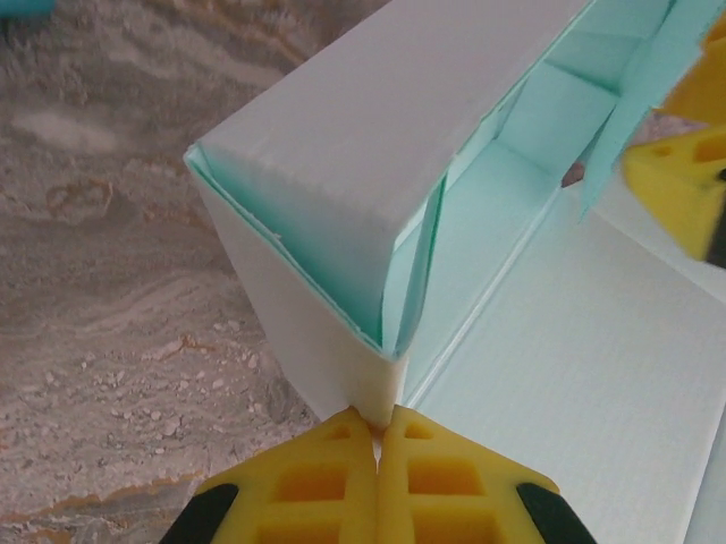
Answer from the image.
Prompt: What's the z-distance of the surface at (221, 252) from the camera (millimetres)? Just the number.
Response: 184

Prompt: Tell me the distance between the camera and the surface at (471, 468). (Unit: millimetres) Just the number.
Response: 68

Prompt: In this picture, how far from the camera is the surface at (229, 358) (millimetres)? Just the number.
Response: 181

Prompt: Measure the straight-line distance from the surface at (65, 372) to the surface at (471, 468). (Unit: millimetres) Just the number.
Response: 154

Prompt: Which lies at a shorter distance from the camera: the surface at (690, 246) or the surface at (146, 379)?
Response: surface at (690, 246)

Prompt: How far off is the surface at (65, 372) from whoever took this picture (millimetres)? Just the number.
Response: 158

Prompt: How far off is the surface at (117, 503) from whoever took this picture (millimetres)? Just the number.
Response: 160

